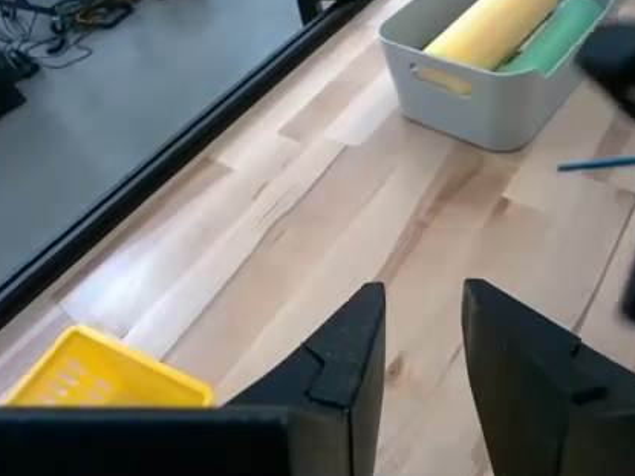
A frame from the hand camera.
Along the approach vector, what's the offset from the TCP to the yellow bottle at [493, 26]? 321mm
how far left right up down to get on the yellow bottle at [493, 26] right: 80mm, then up: 62mm
If I want the fingers aimed exactly at the green bottle at [545, 49], how do I shift them without going forward? right: 124mm, then up: 44mm
Left or right: which way must the jaws travel to line up with the white bin at [493, 117]? right
Give me the range from the camera to the white bin at [493, 117]. 372mm
fingertips to the green bottle at [545, 49], forward component along the gripper's axis only? 324mm
